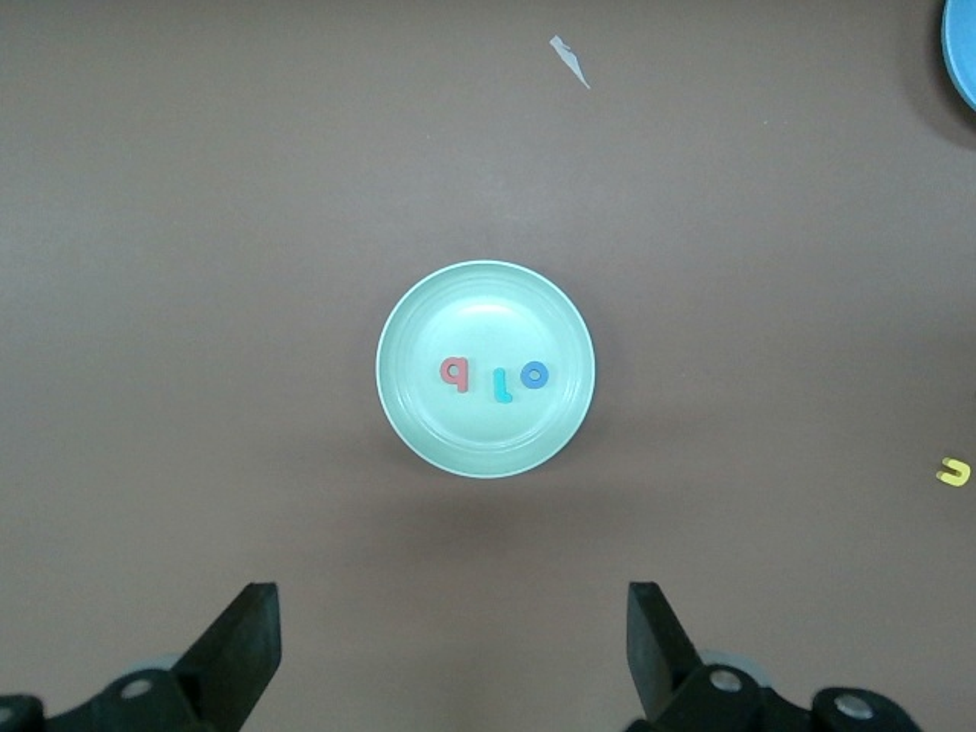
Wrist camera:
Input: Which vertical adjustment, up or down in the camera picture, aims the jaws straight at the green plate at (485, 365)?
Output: up
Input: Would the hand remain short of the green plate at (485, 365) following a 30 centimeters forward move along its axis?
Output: yes
